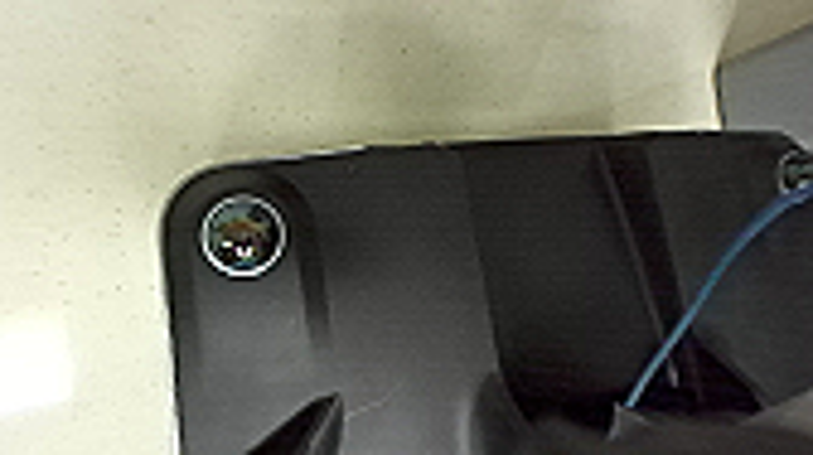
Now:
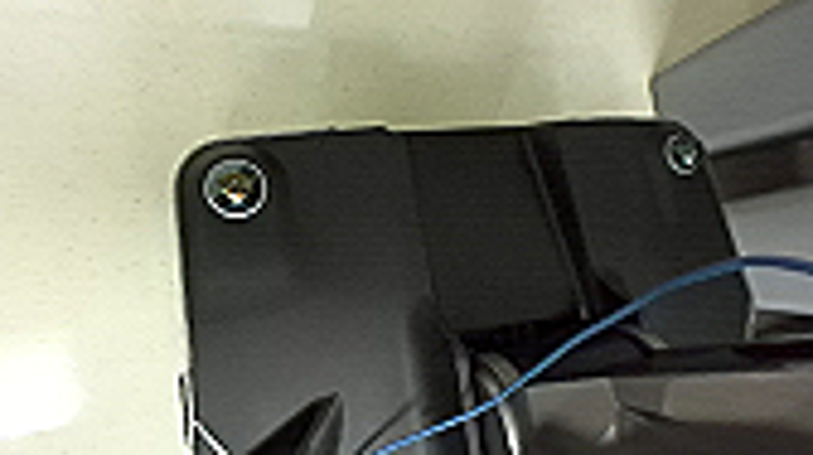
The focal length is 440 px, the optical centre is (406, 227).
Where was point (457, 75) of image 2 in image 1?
[498, 59]
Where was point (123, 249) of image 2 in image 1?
[104, 269]
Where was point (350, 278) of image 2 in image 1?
[392, 348]
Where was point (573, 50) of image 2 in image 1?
[630, 31]
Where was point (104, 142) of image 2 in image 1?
[79, 139]
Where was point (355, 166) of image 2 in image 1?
[399, 196]
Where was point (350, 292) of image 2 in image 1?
[392, 368]
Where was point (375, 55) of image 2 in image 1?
[403, 34]
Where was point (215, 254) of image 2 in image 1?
[214, 320]
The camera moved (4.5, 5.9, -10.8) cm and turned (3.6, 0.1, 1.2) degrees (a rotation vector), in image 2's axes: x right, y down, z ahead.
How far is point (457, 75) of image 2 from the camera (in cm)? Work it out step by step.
In image 1: (498, 59)
Lens distortion: small
With the camera's turn undone = (498, 59) rotated by (-3.6, -0.1, -1.2) degrees = (492, 88)
Disparity in x = 492 - 457 = 35 px
Pixels from centre = 492 - 406 = 86 px
Depth = (focal length × move right - pixels from centre × move ahead) / disparity = (440 × 4.5 - 86 × (-10.8)) / 35 = (1980 - (-928.8)) / 35 = 2908.8 / 35 = 83.1 cm
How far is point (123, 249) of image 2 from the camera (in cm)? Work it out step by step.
In image 1: (104, 269)
Lens distortion: small
With the camera's turn undone = (104, 269) rotated by (-3.6, -0.1, -1.2) degrees = (102, 304)
Disparity in y = 304 - 249 = 55 px
Pixels from centre = 304 - 227 = 77 px
Depth = (focal length × move down - pixels from centre × move ahead) / disparity = (440 × 5.9 - 77 × (-10.8)) / 55 = (2596 - (-831.6)) / 55 = 3427.6 / 55 = 62.3 cm
